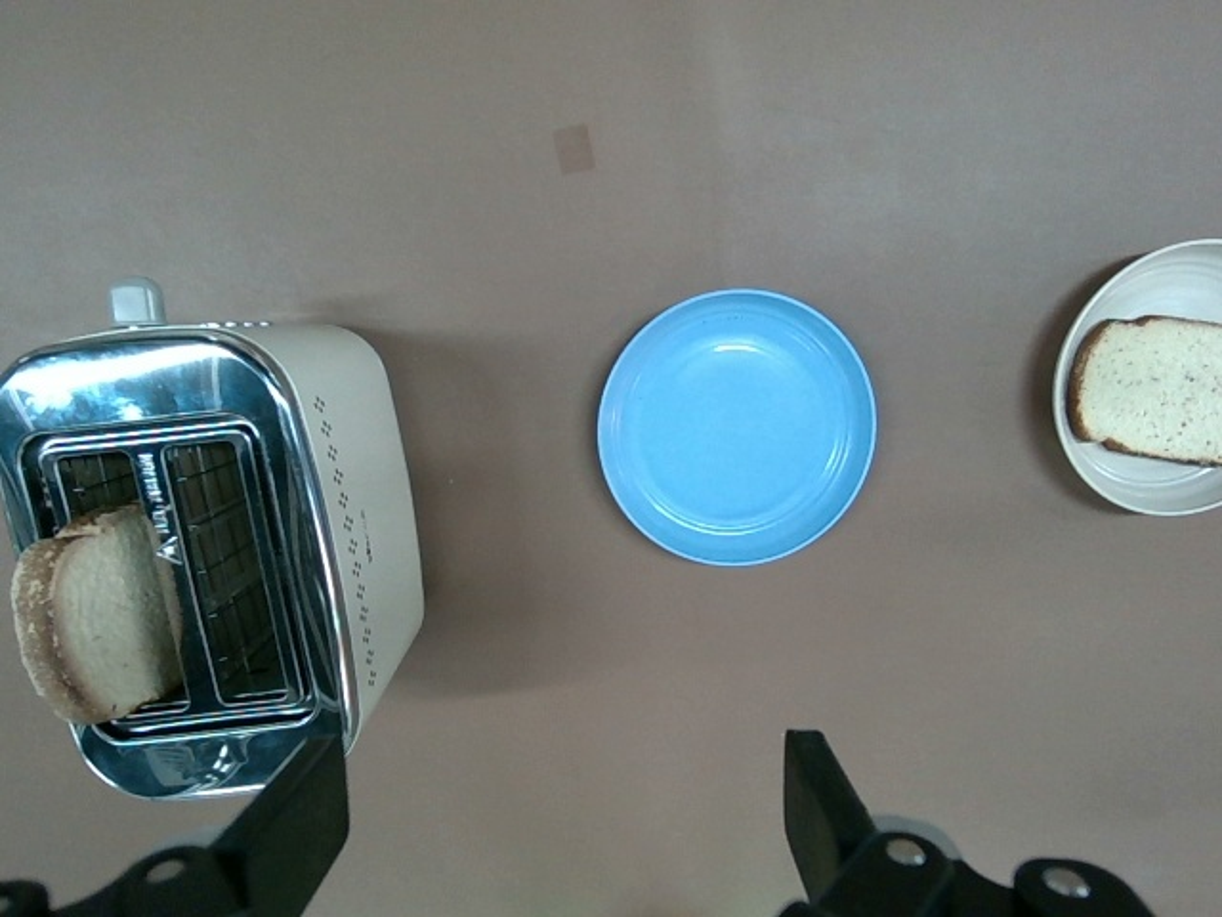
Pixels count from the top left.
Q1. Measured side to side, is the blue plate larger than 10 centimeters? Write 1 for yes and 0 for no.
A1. 1

